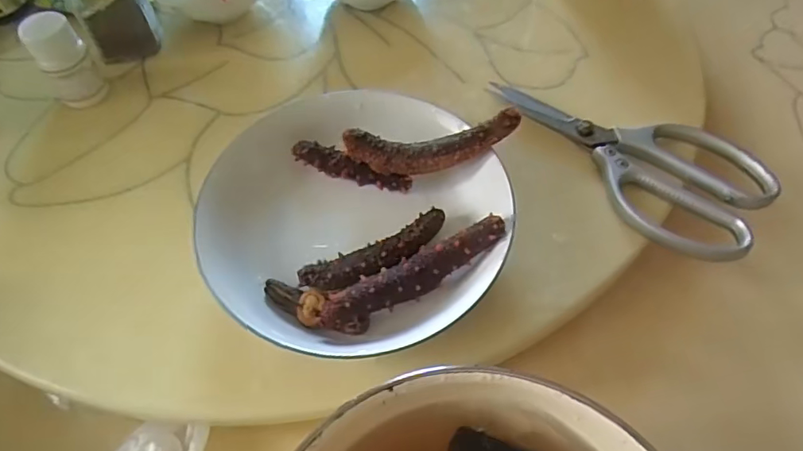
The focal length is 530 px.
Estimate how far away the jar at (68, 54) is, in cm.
39.5
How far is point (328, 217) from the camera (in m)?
0.307
